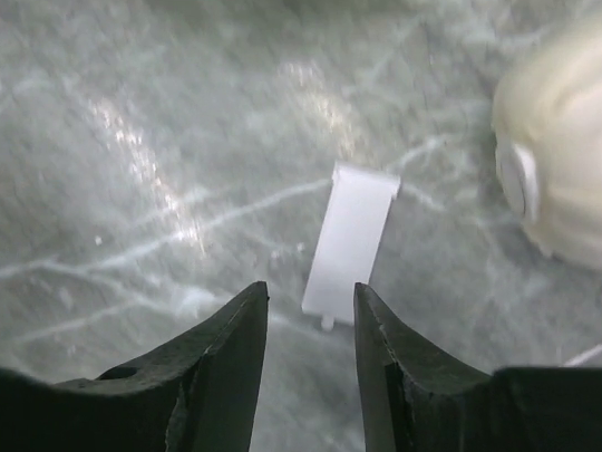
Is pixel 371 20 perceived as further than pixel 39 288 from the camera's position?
No

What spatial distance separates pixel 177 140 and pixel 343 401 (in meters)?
0.129

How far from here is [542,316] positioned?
6.80 inches

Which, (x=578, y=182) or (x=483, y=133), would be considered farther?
(x=483, y=133)

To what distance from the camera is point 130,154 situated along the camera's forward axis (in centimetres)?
18.4

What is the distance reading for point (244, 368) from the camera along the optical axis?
0.366 feet

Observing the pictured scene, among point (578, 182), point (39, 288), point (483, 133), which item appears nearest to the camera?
point (578, 182)

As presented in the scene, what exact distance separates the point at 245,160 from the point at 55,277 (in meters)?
0.097

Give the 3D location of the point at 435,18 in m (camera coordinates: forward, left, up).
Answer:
(0.169, -0.052, 0.080)

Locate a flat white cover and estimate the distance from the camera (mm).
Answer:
(351, 237), 178 mm

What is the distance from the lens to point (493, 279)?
174 mm

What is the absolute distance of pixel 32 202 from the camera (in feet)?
0.623

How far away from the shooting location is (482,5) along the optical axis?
167 millimetres

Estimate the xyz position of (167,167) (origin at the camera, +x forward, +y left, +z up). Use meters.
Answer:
(0.183, 0.054, 0.024)

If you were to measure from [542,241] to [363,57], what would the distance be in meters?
0.096

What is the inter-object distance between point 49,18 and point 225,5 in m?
0.072

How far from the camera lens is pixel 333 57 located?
0.174 m

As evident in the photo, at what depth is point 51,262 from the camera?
19.1 cm
